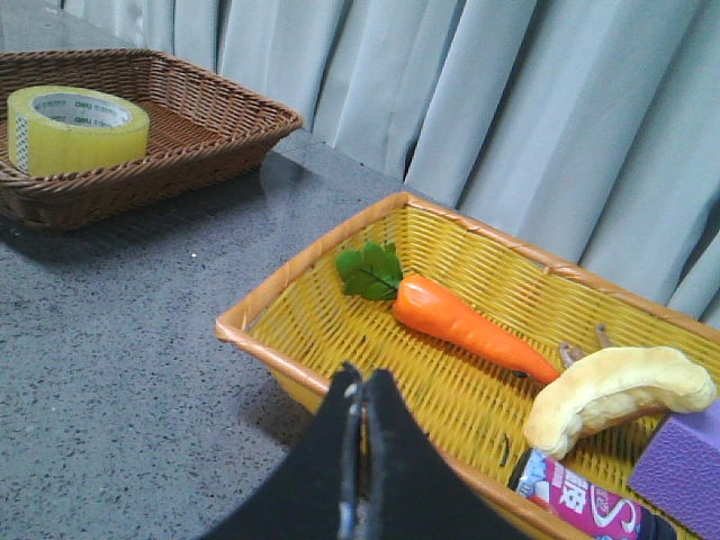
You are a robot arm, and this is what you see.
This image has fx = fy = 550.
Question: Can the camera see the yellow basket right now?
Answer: Yes.

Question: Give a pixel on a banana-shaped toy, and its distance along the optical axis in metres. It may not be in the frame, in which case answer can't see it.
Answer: x=613, y=394, 0.36 meters

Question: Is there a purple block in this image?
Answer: Yes.

